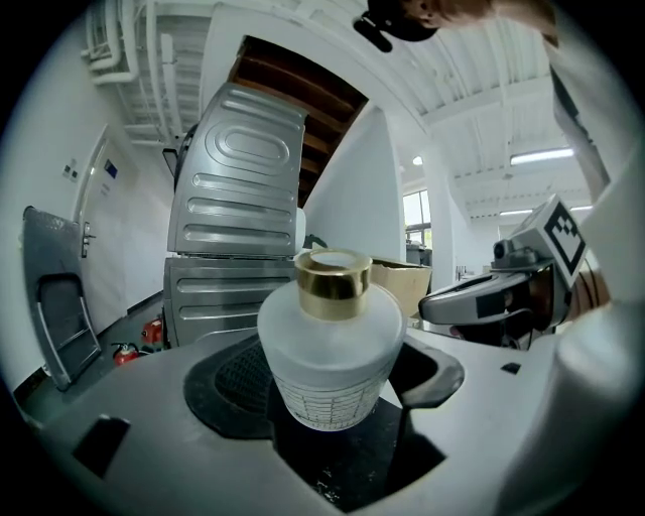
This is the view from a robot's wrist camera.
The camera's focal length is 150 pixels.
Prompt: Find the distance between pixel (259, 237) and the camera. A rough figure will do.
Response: Approximately 53 cm.

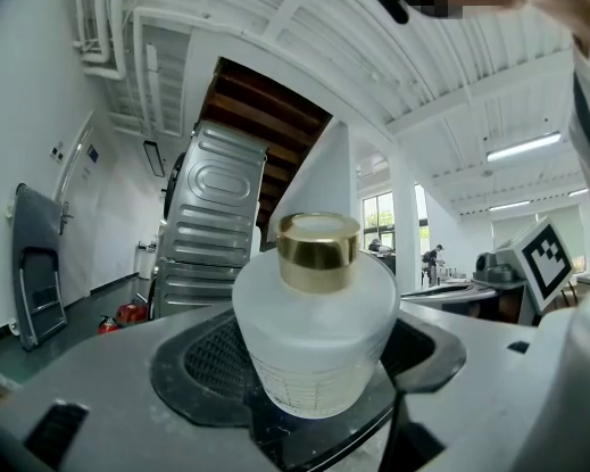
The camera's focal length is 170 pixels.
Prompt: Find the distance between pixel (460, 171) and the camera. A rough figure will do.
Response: Approximately 220 cm.

